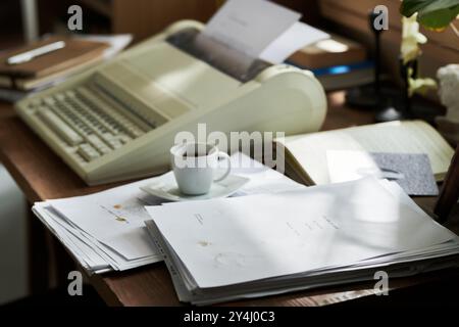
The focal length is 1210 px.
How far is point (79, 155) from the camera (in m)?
1.62
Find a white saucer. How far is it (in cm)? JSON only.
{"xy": [176, 195], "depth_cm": 149.4}
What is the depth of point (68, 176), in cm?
160.1
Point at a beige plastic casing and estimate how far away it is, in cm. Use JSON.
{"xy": [191, 103], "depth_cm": 164.2}
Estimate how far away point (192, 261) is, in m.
1.32
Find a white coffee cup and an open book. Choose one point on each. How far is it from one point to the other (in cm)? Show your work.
White coffee cup: pixel (197, 167), depth ≈ 147.6 cm
Open book: pixel (363, 139), depth ≈ 160.8 cm
Difference in the image plane ≈ 22.1 cm
Depth difference = 160.8 - 147.6 = 13.2 cm
Total distance = √(difference in the image plane² + depth difference²) = √(22.1² + 13.2²) = 25.7 cm
